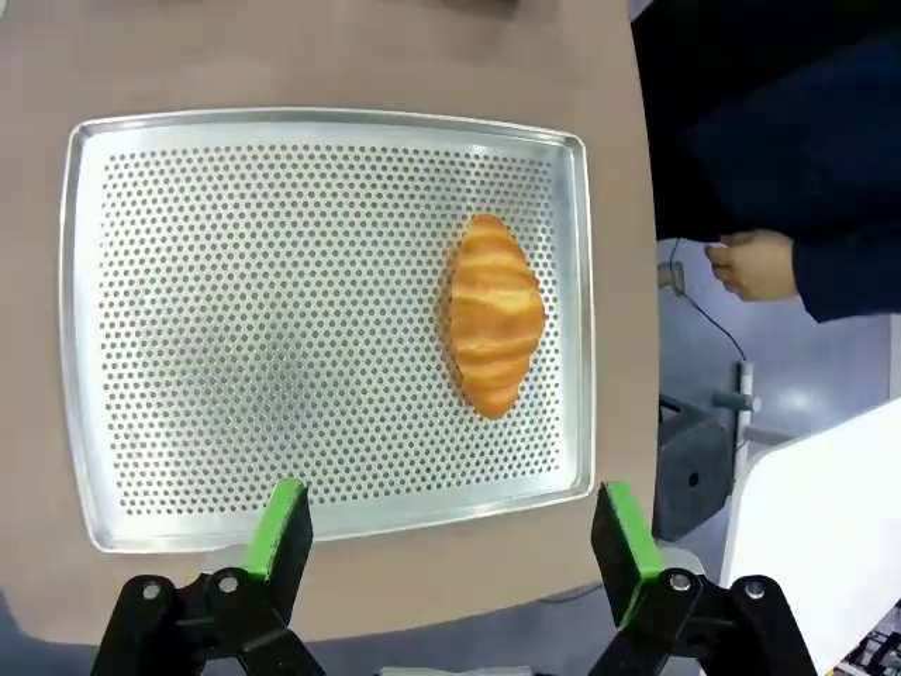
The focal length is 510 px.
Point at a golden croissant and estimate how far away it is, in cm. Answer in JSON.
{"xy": [493, 317], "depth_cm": 33.8}
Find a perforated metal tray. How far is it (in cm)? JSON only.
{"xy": [213, 324], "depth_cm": 32.0}
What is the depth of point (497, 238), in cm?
35.1
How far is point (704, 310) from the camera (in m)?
1.631
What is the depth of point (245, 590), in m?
0.088
